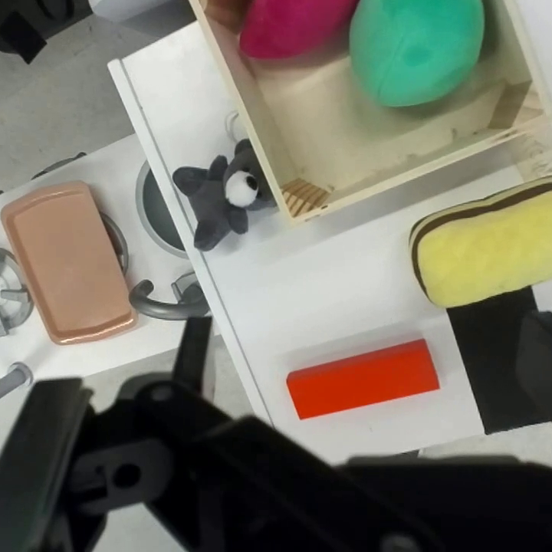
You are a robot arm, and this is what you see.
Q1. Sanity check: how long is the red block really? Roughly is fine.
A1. 0.09 metres

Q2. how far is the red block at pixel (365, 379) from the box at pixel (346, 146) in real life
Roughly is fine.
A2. 0.14 metres

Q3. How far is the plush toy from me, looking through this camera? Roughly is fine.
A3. 0.28 metres

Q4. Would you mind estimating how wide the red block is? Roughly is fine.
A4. 0.03 metres

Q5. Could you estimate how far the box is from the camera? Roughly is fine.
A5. 0.33 metres

